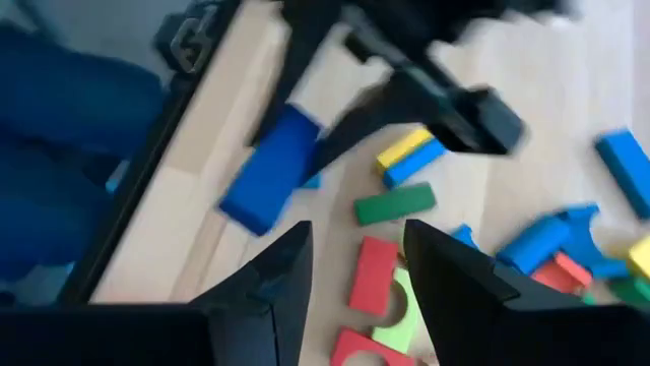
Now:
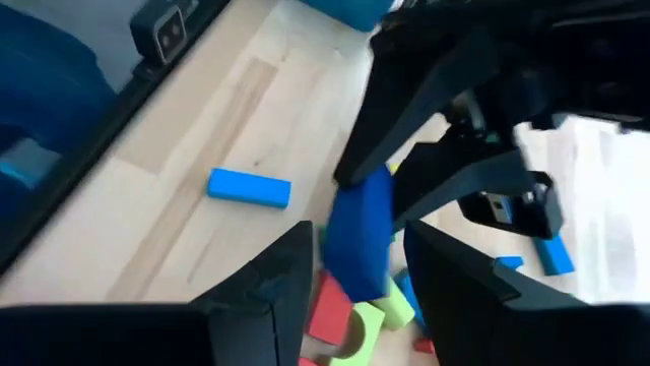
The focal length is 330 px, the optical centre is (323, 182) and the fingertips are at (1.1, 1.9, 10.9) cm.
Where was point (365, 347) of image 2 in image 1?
[408, 316]
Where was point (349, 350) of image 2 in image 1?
[394, 319]
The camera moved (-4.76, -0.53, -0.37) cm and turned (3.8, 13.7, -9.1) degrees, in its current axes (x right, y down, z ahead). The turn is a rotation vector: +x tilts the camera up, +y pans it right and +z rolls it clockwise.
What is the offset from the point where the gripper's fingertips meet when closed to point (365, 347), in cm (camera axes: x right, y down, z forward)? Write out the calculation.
Match in image 1: (408, 316)
Lens distortion: small
With the camera's turn undone = (408, 316) rotated by (-3.8, -13.7, 9.1) degrees = (305, 344)
Disparity in x = 305 − 365 = -60 px
Pixels from centre = 305 − 323 = -18 px
Depth = (focal length × move right − pixels from centre × move ahead) / disparity = (330 × (-4.76) − (-18) × (-0.37)) / (-60) = (-1570.8 − 6.66) / (-60) = -1577.46 / (-60) = 26.3 cm
Right of the camera = (x − centre x) × depth / focal length = (365 − 323) × 26.3 / 330 = 3.3 cm
Down from the camera = (y − centre y) × depth / focal length = (347 − 182) × 26.3 / 330 = 13.2 cm
From the fingertips = (right, down, depth) − fingertips = (3.3, 13.2, 26.3) − (1.1, 1.9, 10.9) = (2.2, 11.3, 15.4) cm
Between the fingers? no
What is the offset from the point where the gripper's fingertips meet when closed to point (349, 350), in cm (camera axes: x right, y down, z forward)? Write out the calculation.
Match in image 1: (394, 319)
Lens distortion: small
With the camera's turn undone = (394, 319) rotated by (-3.8, -13.7, 9.1) degrees = (291, 347)
Disparity in x = 291 − 349 = -58 px
Pixels from centre = 291 − 323 = -32 px
Depth = (focal length × move right − pixels from centre × move ahead) / disparity = (330 × (-4.76) − (-32) × (-0.37)) / (-58) = (-1570.8 − 11.84) / (-58) = -1582.64 / (-58) = 27.3 cm
Right of the camera = (x − centre x) × depth / focal length = (349 − 323) × 27.3 / 330 = 2.2 cm
Down from the camera = (y − centre y) × depth / focal length = (350 − 182) × 27.3 / 330 = 13.9 cm
From the fingertips = (right, down, depth) − fingertips = (2.2, 13.9, 27.3) − (1.1, 1.9, 10.9) = (1.1, 12.0, 16.4) cm
Between the fingers? no
